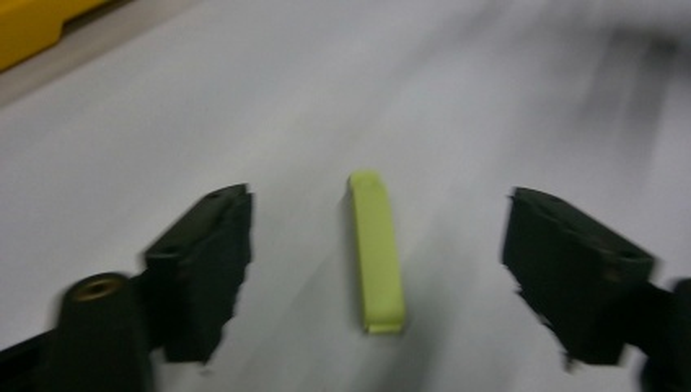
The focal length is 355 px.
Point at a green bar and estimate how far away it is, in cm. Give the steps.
Location: (377, 249)
Edges: (356, 254), (397, 249)
Apparent size = √((397 − 356)² + (254 − 249)²) = 41 px
True size ≈ 1.4 cm
Distance from the camera = focal length × true size ÷ apparent size = 355 × 1.4 ÷ 41 = 12.1 cm
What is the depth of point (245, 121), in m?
0.171
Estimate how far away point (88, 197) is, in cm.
14.2
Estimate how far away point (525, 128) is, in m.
0.180
